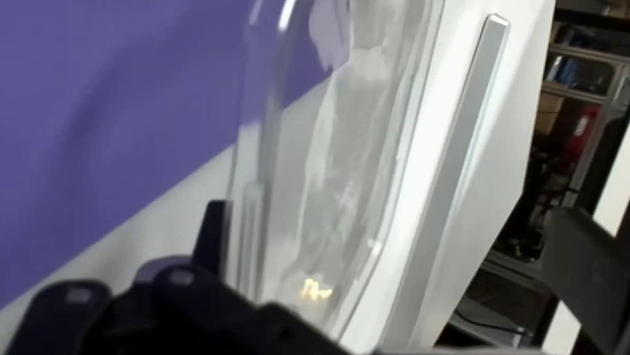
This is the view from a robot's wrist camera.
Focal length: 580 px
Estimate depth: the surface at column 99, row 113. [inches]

5.9 inches

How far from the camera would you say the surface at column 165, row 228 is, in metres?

0.191 metres

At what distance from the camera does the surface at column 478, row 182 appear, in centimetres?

53.6 centimetres

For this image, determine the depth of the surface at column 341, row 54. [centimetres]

25.1 centimetres

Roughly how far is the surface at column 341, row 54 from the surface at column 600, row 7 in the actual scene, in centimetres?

296.6 centimetres

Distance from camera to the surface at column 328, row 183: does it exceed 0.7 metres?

No

